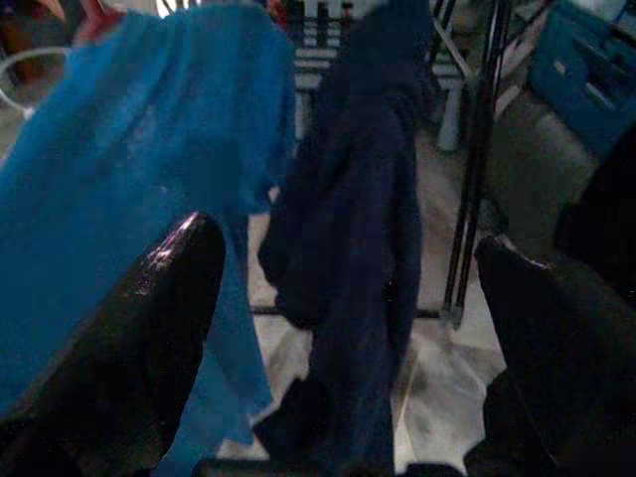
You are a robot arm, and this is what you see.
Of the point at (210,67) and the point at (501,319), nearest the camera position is the point at (501,319).
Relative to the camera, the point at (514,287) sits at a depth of 8.5 cm.
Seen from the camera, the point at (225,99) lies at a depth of 32.8 cm.
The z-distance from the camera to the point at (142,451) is 6.6 cm.
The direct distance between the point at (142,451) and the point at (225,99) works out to 30.3 cm.
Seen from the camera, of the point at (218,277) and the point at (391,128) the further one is the point at (391,128).
